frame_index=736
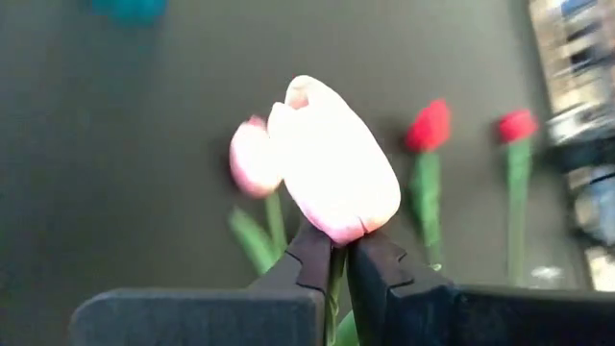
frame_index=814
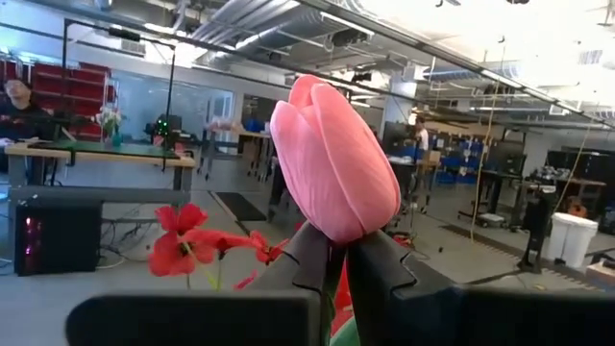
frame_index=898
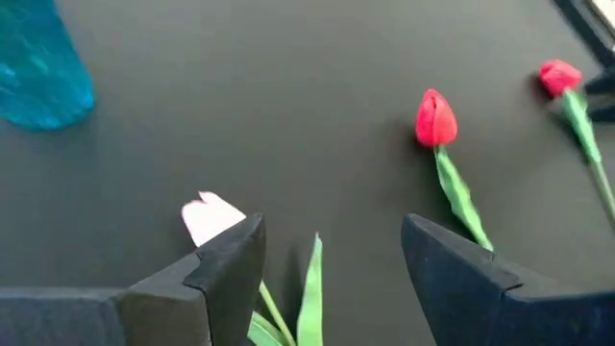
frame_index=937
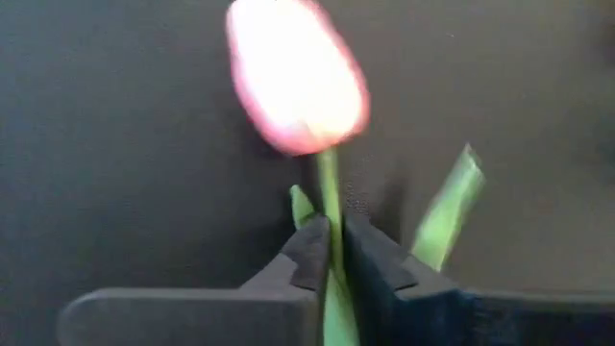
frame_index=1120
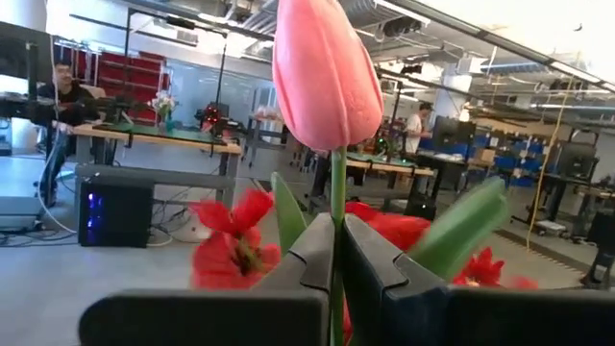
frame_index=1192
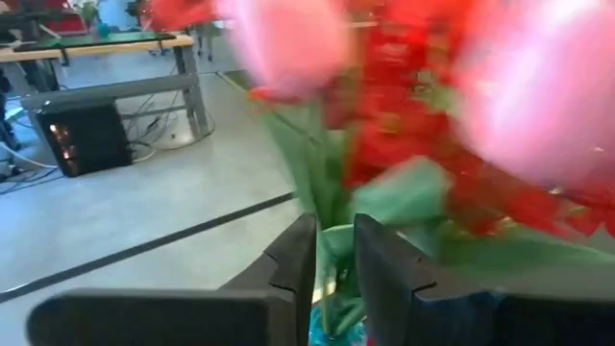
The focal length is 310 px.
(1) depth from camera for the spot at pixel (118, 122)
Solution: ~2.464 metres.
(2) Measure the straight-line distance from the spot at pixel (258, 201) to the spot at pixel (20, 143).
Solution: ~2.287 metres.
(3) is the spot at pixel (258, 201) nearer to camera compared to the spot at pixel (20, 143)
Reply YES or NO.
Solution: YES.
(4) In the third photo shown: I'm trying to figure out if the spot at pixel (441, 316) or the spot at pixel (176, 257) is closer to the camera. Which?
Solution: The spot at pixel (441, 316).
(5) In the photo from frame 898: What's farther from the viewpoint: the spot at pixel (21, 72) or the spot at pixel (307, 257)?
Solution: The spot at pixel (307, 257).
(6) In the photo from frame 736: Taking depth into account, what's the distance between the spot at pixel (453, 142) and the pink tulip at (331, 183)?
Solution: ~0.350 metres.
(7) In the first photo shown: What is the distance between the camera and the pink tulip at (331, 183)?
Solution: ~0.086 metres.
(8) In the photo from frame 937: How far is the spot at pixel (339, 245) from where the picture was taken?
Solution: ~0.098 metres.
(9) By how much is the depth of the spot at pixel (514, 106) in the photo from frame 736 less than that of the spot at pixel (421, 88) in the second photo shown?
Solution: 4.875 metres.
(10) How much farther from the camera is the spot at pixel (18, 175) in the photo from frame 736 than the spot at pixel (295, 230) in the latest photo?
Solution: 0.067 metres.
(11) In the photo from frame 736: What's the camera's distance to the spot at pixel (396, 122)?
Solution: ~0.327 metres.
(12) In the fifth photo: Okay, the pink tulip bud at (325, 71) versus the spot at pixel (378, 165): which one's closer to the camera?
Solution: The pink tulip bud at (325, 71).
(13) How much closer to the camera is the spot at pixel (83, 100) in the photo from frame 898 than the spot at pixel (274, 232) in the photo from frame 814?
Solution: 3.552 metres.
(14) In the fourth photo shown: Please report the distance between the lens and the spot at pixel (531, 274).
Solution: ~0.123 metres.
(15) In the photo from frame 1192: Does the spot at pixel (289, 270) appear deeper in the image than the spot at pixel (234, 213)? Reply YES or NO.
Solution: NO.
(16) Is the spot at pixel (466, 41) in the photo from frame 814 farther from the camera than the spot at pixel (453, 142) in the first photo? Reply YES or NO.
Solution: YES.
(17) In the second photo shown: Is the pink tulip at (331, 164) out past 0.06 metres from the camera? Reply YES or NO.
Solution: YES.
